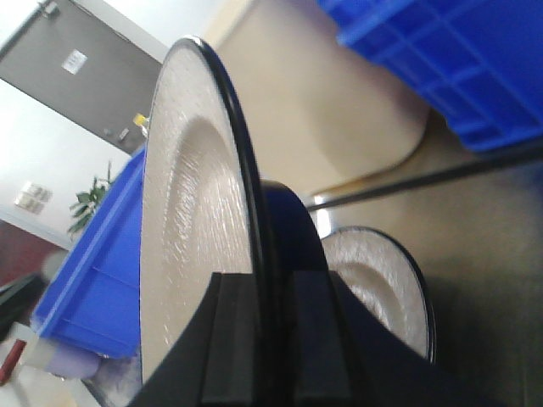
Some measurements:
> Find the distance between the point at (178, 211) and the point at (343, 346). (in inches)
~7.0 inches
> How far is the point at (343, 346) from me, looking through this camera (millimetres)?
It's about 84 millimetres away.
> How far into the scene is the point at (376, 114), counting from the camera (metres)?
Looks like 0.416 metres.
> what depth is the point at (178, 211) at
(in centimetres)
24.6 centimetres or so.
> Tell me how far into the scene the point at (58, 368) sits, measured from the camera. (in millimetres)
Approximately 766 millimetres.
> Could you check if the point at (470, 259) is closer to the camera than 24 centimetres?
no
